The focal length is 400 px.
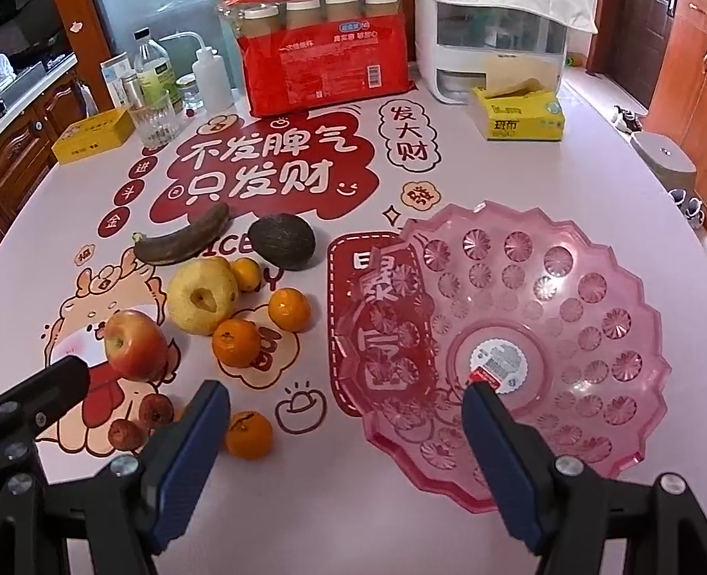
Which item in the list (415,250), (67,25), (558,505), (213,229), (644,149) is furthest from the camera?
(644,149)

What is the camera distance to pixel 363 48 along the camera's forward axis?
561 millimetres

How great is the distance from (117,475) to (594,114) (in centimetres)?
82.7

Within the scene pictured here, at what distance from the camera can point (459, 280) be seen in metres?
0.360

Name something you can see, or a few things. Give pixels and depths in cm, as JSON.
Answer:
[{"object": "pink plastic fruit dish", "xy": [512, 347], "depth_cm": 33.5}]

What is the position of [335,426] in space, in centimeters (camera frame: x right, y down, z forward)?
(-1.5, 11.5, 31.1)

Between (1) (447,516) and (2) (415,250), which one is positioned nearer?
(1) (447,516)

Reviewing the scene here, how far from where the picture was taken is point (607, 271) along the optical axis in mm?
310

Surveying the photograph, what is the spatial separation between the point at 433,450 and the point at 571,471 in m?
0.190

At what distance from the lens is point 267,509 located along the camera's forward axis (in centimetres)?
26.9

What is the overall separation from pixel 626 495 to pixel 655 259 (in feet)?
1.499

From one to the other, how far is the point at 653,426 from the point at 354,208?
388mm

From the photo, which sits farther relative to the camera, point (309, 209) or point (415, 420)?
point (309, 209)

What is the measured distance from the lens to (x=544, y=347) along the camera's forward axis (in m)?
0.331

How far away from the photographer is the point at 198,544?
249 mm

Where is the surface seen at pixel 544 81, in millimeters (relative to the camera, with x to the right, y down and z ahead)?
(298, -316, 495)

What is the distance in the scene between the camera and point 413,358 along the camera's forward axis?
12.81 inches

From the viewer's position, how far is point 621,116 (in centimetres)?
180.0
